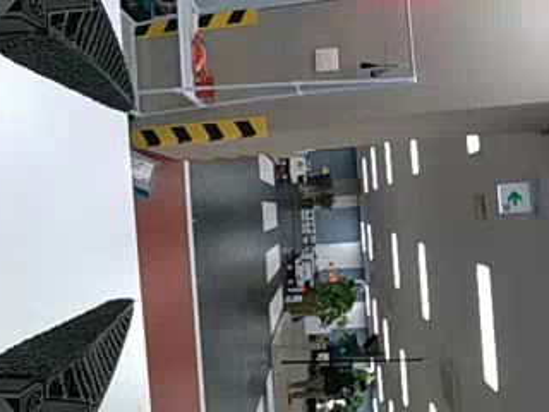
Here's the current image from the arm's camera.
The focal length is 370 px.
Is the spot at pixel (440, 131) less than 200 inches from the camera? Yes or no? yes
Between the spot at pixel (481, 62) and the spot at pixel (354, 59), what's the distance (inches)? 25.8 inches
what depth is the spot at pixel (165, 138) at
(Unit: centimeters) 215.8 centimeters
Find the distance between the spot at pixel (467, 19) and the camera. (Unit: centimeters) 191.5 centimeters
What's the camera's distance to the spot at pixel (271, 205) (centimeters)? 786.3 centimeters
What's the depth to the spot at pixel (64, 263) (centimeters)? 40.0 centimeters
